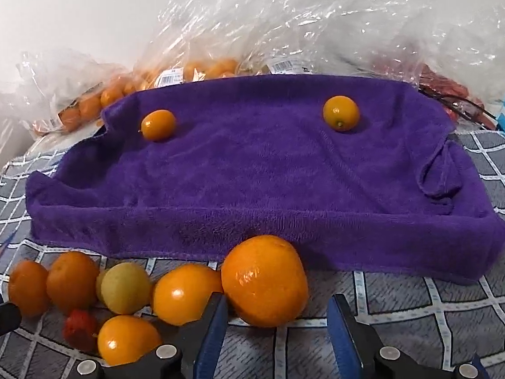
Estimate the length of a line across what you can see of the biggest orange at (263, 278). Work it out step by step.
True span ~ 4.2 cm
Edge pixels: (244, 240), (286, 324)
Apparent span = sqrt((286 - 244)**2 + (324 - 240)**2) = 94 px
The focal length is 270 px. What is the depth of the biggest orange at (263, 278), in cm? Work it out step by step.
Distance from the camera = focal length * true span / apparent span = 270 * 4.2 / 94 = 12.1 cm
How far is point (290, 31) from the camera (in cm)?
25.4
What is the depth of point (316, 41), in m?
0.247
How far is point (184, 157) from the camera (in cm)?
22.4
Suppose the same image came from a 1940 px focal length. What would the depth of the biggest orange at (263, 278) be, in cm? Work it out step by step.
Distance from the camera = focal length * true span / apparent span = 1940 * 4.2 / 94 = 86.7 cm
